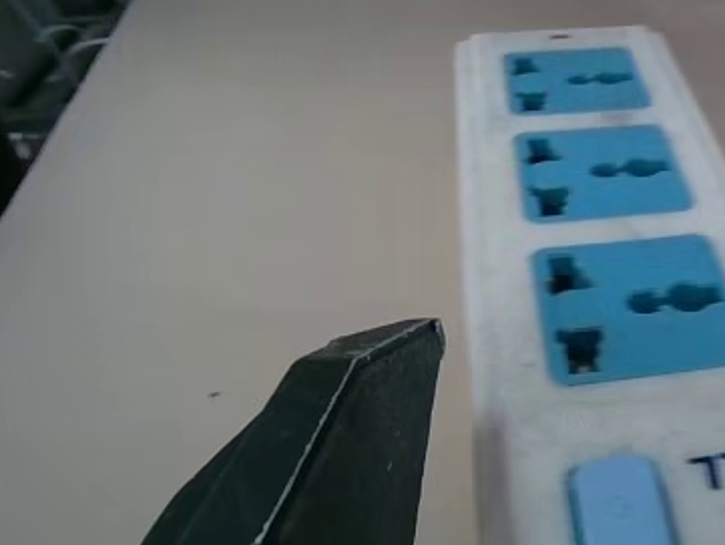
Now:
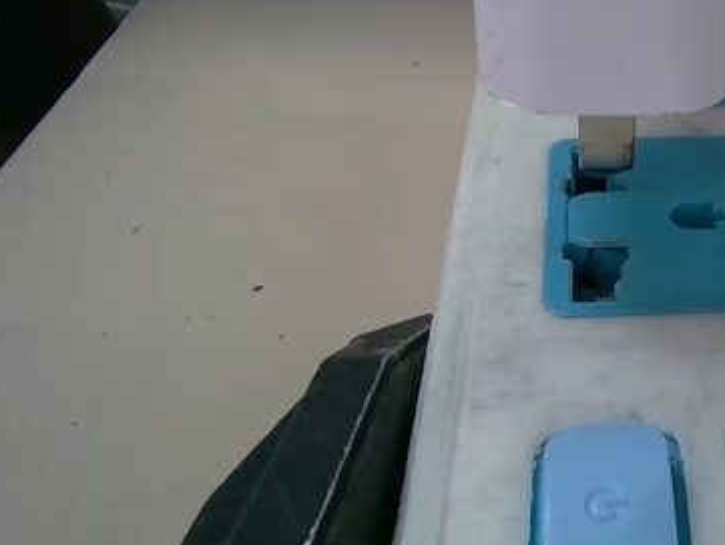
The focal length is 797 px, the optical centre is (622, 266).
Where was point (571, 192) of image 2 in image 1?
[553, 290]
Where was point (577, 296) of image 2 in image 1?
[572, 370]
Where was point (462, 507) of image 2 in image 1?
[519, 519]
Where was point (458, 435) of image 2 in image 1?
[507, 472]
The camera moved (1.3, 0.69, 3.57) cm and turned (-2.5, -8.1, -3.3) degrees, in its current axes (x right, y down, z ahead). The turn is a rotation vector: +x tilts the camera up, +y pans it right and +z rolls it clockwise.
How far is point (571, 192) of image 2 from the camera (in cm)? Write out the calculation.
In image 1: (553, 290)
Lens distortion: small
Without the rotation = (553, 290) rotated by (2.5, 8.1, 3.3) degrees = (666, 254)
Disparity in x = 666 - 571 = 95 px
Pixels from centre = 666 - 622 = 44 px
Depth = (focal length * move right - pixels from centre * move ahead) / disparity = (797 * 1.3 - 44 * 3.57) / 95 = (1036.1 - 157.08) / 95 = 879.02 / 95 = 9.3 cm
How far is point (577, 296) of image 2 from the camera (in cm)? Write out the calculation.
In image 1: (572, 370)
Lens distortion: small
Without the rotation = (572, 370) rotated by (2.5, 8.1, 3.3) degrees = (680, 335)
Disparity in x = 680 - 577 = 103 px
Pixels from centre = 680 - 622 = 58 px
Depth = (focal length * move right - pixels from centre * move ahead) / disparity = (797 * 1.3 - 58 * 3.57) / 103 = (1036.1 - 207.06) / 103 = 829.04 / 103 = 8.0 cm
